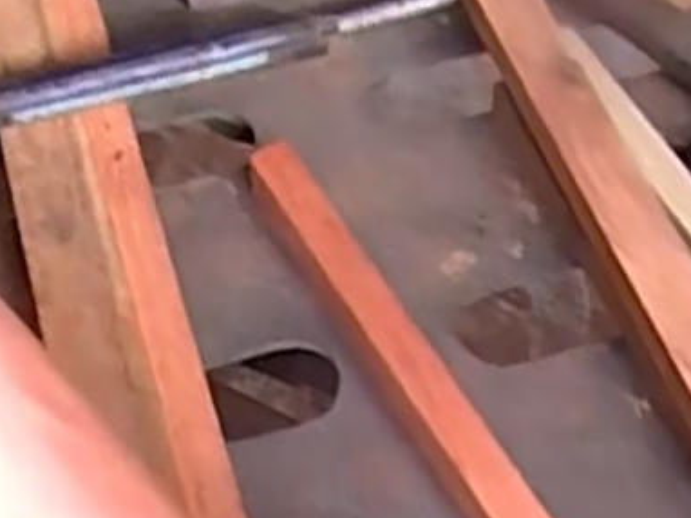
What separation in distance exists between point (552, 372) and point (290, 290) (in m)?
0.124

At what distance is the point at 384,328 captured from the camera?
0.552 meters

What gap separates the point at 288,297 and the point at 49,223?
109 millimetres

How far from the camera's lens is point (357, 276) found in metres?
0.563

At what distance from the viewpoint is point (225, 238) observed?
2.059 feet

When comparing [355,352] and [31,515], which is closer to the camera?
[31,515]

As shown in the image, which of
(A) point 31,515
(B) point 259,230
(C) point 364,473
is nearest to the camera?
(A) point 31,515

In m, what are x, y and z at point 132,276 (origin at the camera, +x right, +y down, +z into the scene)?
(-0.091, 0.008, 0.570)

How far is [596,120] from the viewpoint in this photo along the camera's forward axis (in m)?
0.601

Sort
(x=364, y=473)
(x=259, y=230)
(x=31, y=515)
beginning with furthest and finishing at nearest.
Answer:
(x=259, y=230) → (x=364, y=473) → (x=31, y=515)

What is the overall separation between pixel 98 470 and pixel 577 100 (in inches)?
12.33

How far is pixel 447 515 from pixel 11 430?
200 mm

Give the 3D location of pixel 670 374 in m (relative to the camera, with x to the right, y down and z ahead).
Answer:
(0.134, 0.048, 0.539)

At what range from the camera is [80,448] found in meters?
0.387

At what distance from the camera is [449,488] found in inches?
20.59

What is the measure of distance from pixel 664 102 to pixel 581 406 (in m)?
0.190

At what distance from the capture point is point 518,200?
0.630m

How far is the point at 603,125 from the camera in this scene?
1.963 feet

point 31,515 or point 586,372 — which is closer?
point 31,515

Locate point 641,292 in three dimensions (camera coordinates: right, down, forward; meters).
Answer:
(0.124, 0.014, 0.547)

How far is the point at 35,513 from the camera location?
377mm

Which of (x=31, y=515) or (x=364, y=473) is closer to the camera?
(x=31, y=515)

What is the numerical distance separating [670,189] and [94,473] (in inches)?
12.32
